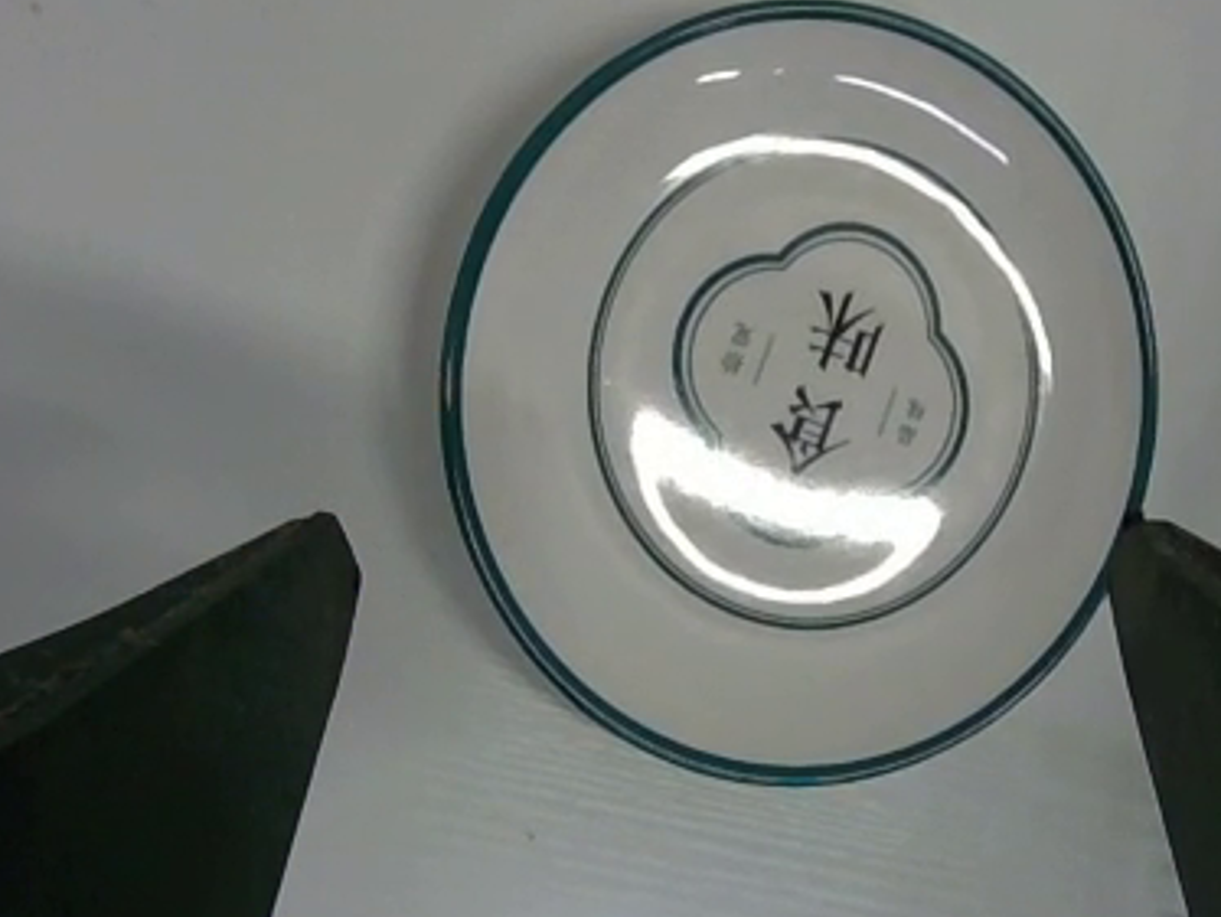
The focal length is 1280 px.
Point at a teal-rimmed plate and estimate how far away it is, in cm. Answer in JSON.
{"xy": [804, 337], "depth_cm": 30.6}
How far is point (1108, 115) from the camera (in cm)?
34.2
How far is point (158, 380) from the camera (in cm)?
25.9
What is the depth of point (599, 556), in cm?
28.8
